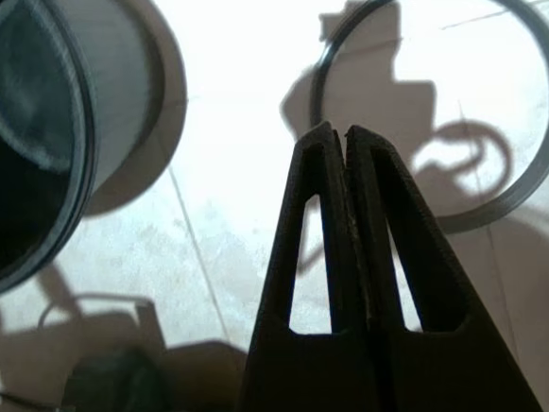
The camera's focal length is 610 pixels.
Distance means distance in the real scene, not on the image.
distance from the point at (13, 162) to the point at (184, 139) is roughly 17.5 centimeters
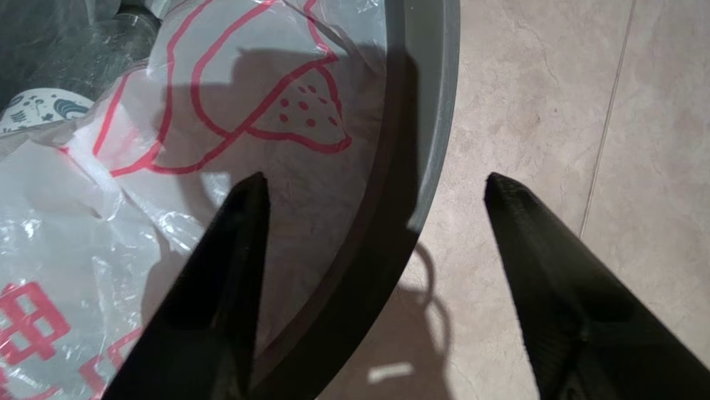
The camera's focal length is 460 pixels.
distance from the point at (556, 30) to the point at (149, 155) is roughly 39.6 centimeters
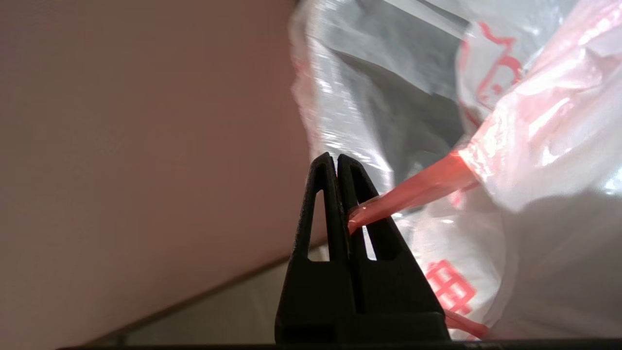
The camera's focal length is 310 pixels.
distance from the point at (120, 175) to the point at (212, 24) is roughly 34.8 centimeters
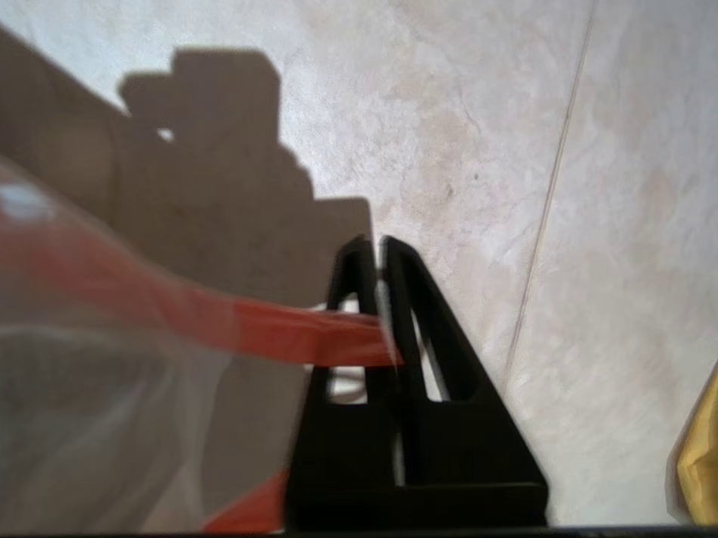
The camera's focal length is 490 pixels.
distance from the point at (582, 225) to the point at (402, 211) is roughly 11.8 centimeters
